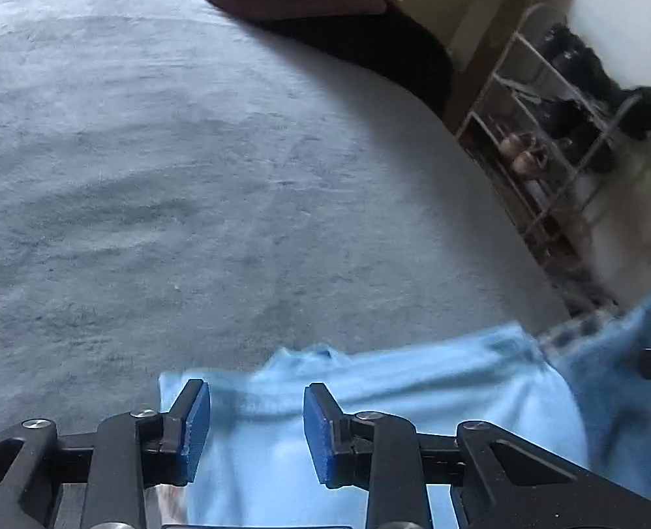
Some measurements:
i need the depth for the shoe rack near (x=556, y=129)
About 49.8 inches.

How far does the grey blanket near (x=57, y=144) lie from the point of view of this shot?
About 17.5 inches.

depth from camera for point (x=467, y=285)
About 20.6 inches.

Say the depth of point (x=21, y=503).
About 2.3 inches.

